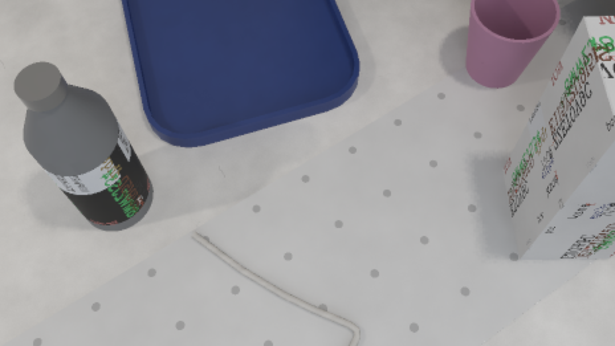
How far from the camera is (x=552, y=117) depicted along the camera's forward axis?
44.2 centimetres

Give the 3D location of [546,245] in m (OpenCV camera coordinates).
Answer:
(0.180, 0.053, 0.503)

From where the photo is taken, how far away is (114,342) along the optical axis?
513mm

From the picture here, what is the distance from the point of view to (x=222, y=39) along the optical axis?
25.00 inches

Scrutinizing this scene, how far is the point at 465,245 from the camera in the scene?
539 mm

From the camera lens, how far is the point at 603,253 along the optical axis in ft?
1.711

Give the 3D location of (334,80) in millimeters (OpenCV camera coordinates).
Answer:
(26, -89, 610)

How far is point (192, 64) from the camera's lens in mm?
623

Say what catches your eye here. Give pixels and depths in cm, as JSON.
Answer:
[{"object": "cup", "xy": [509, 19], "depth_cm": 59.0}, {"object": "bottle", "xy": [82, 149], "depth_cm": 43.6}]

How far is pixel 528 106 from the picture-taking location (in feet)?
1.949

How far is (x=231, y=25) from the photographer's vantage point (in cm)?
64.2
